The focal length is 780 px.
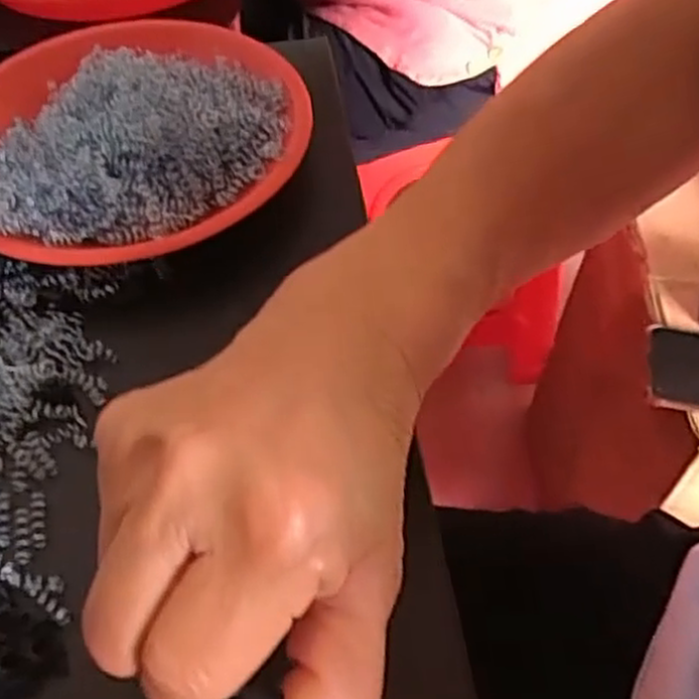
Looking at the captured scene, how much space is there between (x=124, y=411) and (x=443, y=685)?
0.191m

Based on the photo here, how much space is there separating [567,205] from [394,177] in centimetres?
66.5

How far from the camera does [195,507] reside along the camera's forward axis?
17.5 cm

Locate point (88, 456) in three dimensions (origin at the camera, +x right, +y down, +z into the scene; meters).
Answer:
(-0.105, 0.042, 0.305)

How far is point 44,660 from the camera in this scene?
0.847ft

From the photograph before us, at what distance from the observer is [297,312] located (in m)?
0.237

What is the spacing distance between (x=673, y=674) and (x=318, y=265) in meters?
0.248

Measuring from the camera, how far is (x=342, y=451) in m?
0.197

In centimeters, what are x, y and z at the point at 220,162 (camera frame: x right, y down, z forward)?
(-6.6, -9.5, 38.0)

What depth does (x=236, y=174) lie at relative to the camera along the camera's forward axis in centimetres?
38.1

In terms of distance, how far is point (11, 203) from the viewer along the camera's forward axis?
1.136 feet

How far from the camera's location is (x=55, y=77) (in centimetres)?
43.1

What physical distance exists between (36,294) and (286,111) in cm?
16.0

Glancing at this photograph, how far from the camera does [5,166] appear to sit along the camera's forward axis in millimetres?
364

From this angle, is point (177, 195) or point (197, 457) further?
point (177, 195)

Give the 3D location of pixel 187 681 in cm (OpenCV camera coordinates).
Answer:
(-3.6, 7.1, 17.4)

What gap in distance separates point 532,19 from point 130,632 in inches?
29.52

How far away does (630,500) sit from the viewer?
0.848 metres

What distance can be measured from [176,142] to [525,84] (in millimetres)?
168
